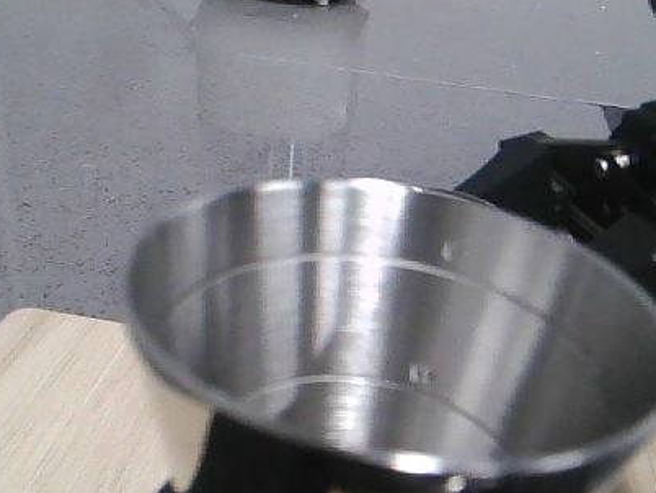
Between pixel x=571, y=459 and pixel x=110, y=428, how much farther out is the latter?
approx. 22.1 cm
Between pixel x=526, y=453 and pixel x=105, y=420, how much farther out is the latter?
approx. 18.5 cm
Between pixel x=456, y=260 and pixel x=651, y=444, how much farther out is the latter?
approx. 18.8 cm
Distance from camera to pixel x=317, y=394: does it exceed 6 cm? (Y/N)
Y
